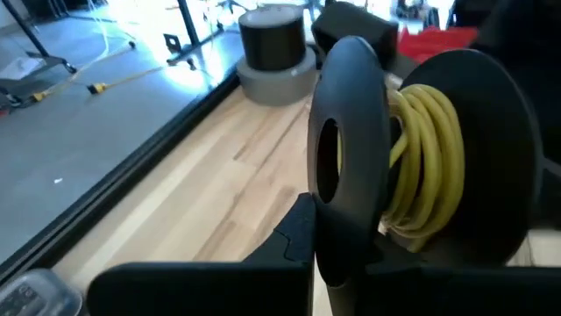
point (450, 204) vs point (101, 52) closest: point (450, 204)
larger camera distance point (365, 232) or point (332, 164): point (332, 164)
point (471, 77) z distance from camera: 9 centimeters
point (351, 197) camera range: 7 centimeters
viewer distance to point (293, 122): 47 centimeters
point (293, 122) to point (471, 77) dist: 39 centimeters
